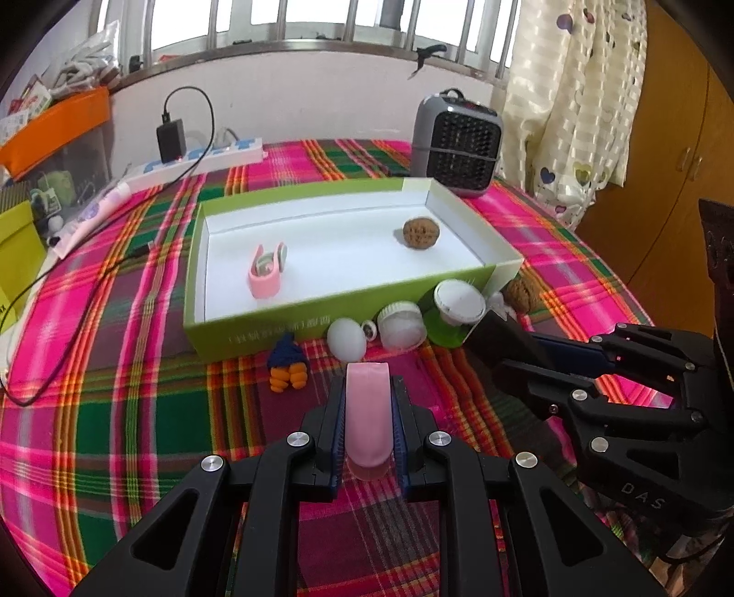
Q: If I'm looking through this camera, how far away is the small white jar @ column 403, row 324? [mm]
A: 158 mm
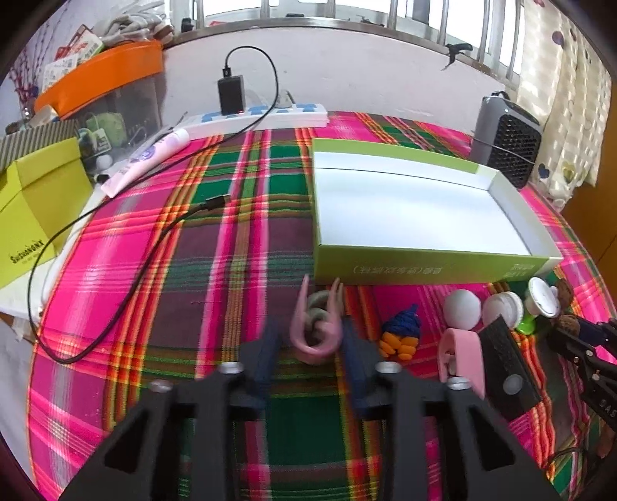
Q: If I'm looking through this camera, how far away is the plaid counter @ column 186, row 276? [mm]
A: 148 mm
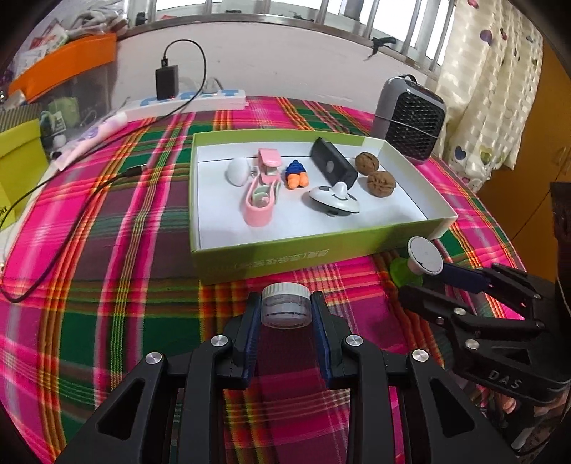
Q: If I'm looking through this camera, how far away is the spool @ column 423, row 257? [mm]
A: 132 mm
